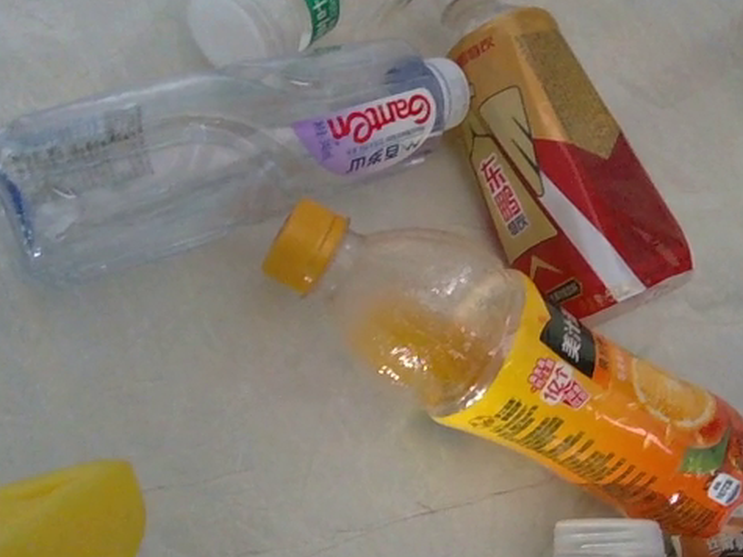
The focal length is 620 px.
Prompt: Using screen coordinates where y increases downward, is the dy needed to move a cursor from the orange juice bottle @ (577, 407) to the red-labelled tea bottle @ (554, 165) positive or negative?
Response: Negative

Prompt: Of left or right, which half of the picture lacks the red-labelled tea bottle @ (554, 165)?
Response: Left

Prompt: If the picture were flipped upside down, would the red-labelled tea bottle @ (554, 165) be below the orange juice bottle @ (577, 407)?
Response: Yes

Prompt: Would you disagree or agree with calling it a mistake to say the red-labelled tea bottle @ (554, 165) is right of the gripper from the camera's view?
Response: Disagree

